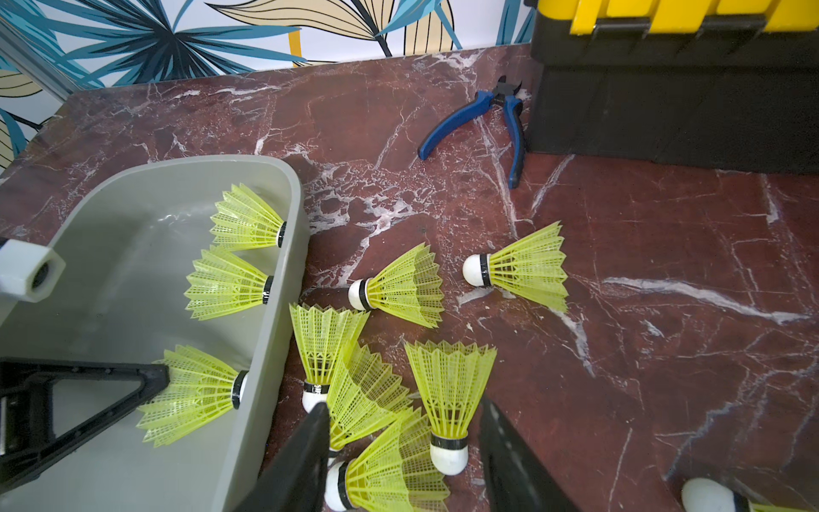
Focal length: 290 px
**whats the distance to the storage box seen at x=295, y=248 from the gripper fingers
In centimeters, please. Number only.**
19.2

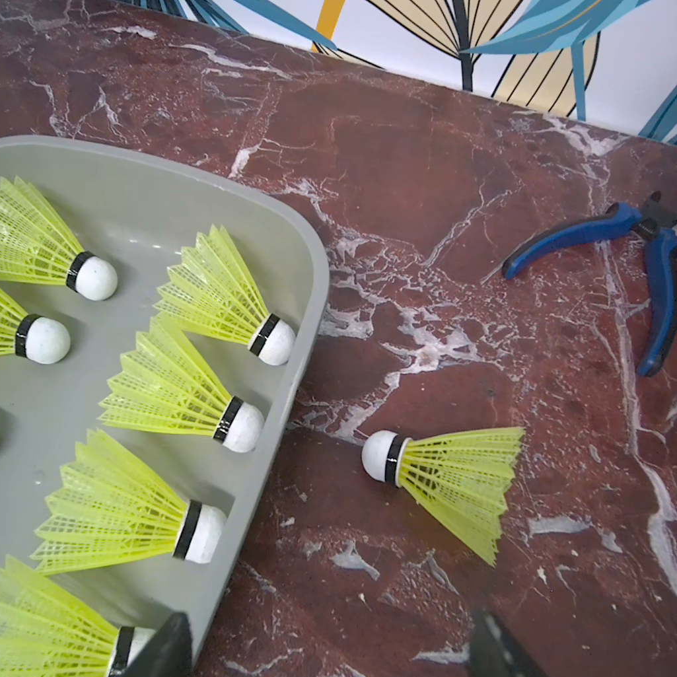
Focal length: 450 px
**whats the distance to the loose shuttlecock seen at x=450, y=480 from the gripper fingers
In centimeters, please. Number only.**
12.9

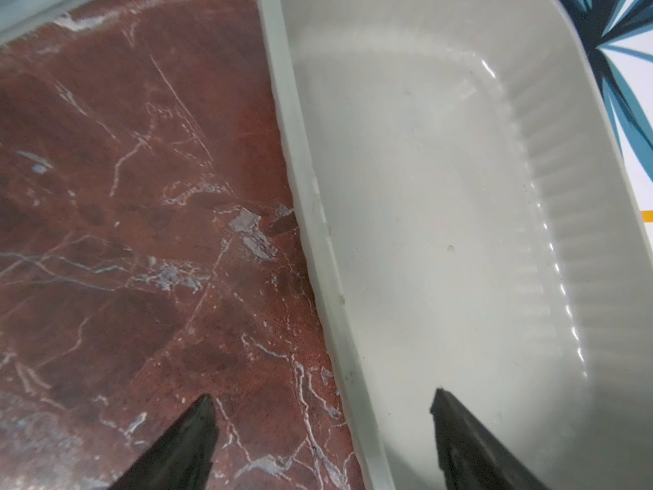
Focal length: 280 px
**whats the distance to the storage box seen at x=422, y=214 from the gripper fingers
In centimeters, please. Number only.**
15.5

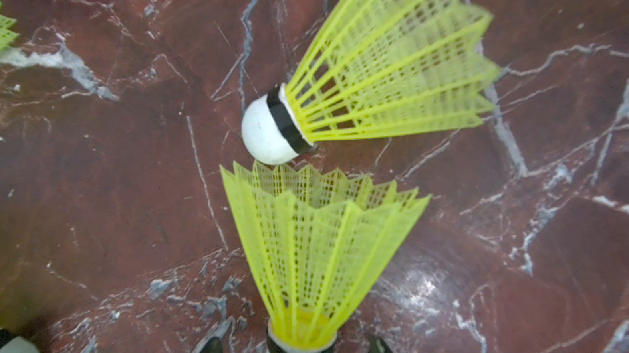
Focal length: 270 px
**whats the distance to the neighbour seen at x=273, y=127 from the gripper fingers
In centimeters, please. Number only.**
7.5

